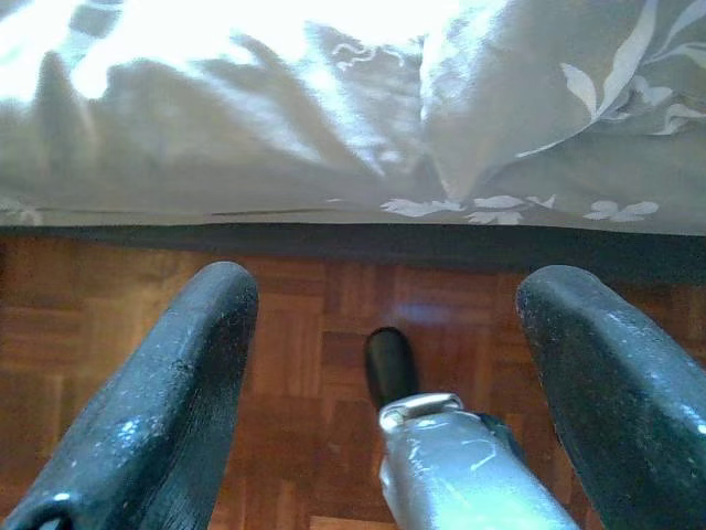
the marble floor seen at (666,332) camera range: not found
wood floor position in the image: (310,320)
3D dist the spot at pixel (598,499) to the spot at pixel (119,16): 28.9 cm
